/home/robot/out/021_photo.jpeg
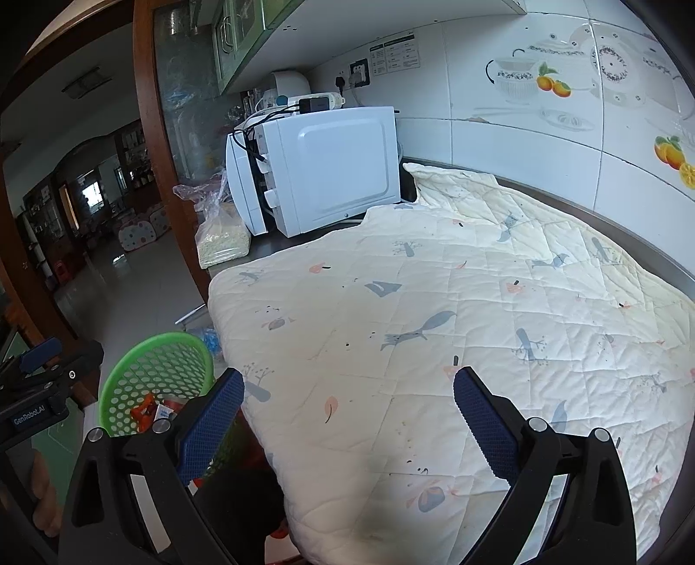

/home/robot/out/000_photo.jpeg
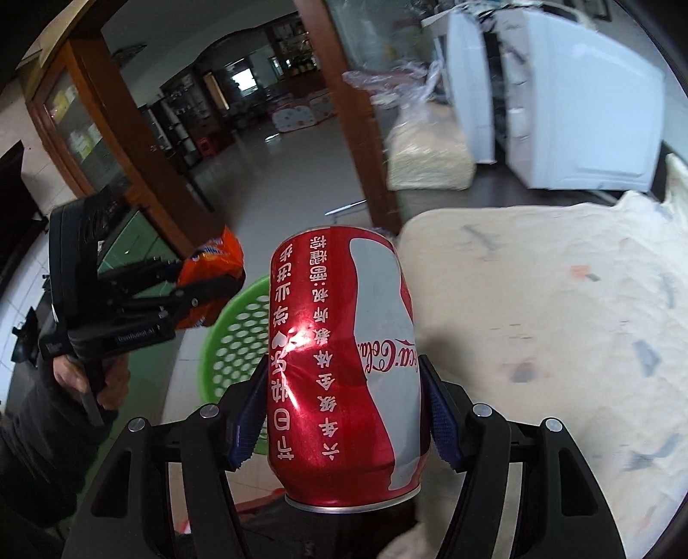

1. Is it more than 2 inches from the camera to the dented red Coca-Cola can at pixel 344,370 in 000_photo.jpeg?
yes
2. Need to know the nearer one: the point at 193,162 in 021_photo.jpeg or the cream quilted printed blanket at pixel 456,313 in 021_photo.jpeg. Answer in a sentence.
Comparing how far the point at 193,162 in 021_photo.jpeg and the cream quilted printed blanket at pixel 456,313 in 021_photo.jpeg are from the camera, the nearer is the cream quilted printed blanket at pixel 456,313 in 021_photo.jpeg.
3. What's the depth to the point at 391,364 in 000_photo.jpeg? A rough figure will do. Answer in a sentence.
Looking through the camera, the point at 391,364 in 000_photo.jpeg is about 4 inches away.
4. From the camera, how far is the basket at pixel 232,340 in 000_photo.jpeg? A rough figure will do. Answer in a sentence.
Along the camera's viewing axis, the basket at pixel 232,340 in 000_photo.jpeg is 16 inches out.
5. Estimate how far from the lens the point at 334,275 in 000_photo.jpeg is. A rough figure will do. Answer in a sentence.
Looking through the camera, the point at 334,275 in 000_photo.jpeg is about 4 inches away.
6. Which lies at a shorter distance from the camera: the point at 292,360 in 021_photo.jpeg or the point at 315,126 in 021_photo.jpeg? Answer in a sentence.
Of the point at 292,360 in 021_photo.jpeg and the point at 315,126 in 021_photo.jpeg, the one in front from the camera's view is the point at 292,360 in 021_photo.jpeg.
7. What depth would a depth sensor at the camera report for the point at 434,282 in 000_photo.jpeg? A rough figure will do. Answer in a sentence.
The point at 434,282 in 000_photo.jpeg has a depth from the camera of 9 inches.
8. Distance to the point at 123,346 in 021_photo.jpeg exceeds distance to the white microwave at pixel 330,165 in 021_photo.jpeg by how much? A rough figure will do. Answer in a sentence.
How much farther the point at 123,346 in 021_photo.jpeg is than the white microwave at pixel 330,165 in 021_photo.jpeg from the camera: 38 inches.
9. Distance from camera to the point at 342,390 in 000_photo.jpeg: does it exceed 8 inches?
no
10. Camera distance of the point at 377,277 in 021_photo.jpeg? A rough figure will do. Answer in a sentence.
Measured from the camera, the point at 377,277 in 021_photo.jpeg is 15 inches away.
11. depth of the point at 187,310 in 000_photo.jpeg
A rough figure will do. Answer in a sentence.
The range from the camera to the point at 187,310 in 000_photo.jpeg is 7 inches.
